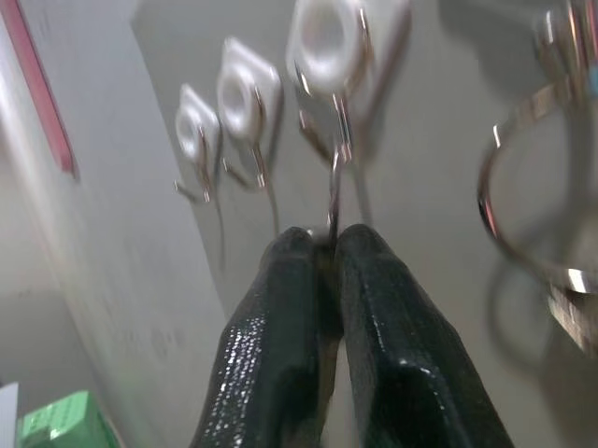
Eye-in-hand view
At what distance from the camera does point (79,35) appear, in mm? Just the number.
361
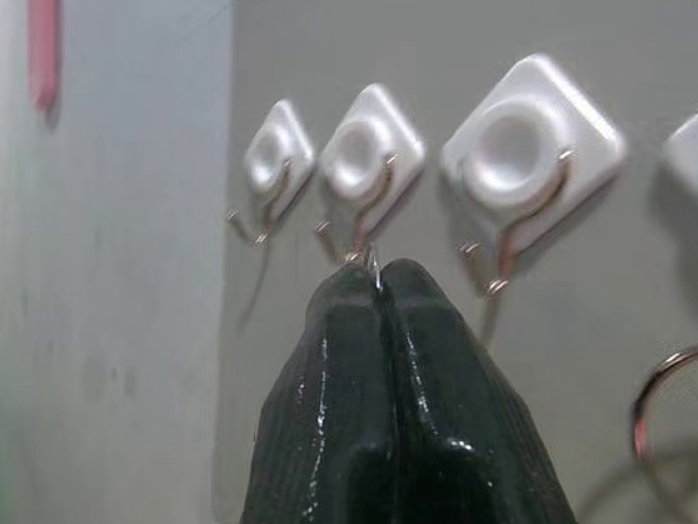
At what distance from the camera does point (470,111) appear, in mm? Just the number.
153
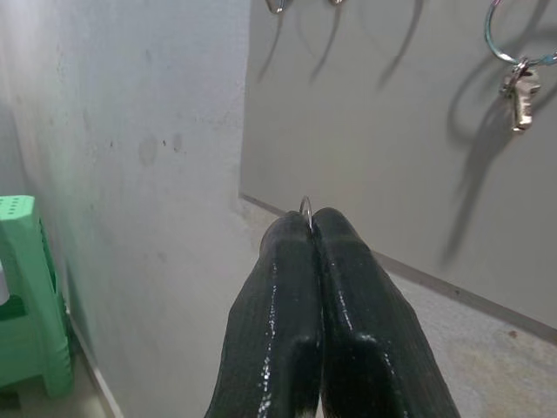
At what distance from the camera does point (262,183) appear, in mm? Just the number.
331
